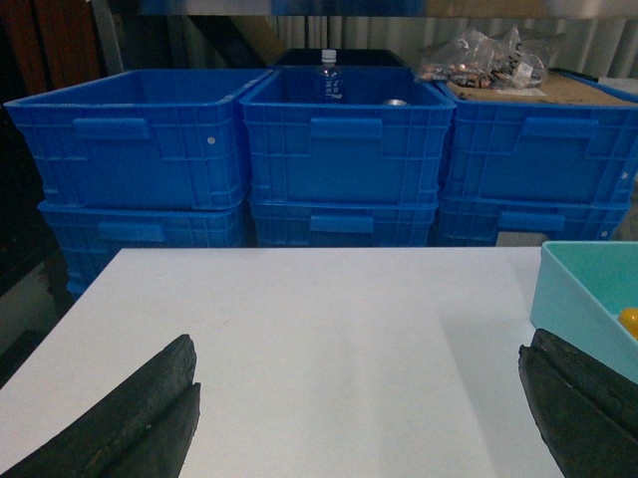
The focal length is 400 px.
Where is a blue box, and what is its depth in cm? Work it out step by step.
Location: (286, 224)
Edges: (255, 222), (429, 229)
Apparent size = sqrt((429 - 255)^2 + (229 - 222)^2) = 174 px
True size: about 29.1 cm
Distance from the camera = focal length * true size / apparent size = 400 * 29.1 / 174 = 66.9 cm
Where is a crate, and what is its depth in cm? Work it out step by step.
Location: (147, 138)
Edges: (26, 139), (246, 139)
Apparent size = 246 - 26 = 220 px
True size: about 31.3 cm
Distance from the camera = focal length * true size / apparent size = 400 * 31.3 / 220 = 56.9 cm
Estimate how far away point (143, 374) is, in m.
0.082
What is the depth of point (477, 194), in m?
0.680
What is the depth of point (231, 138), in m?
0.595
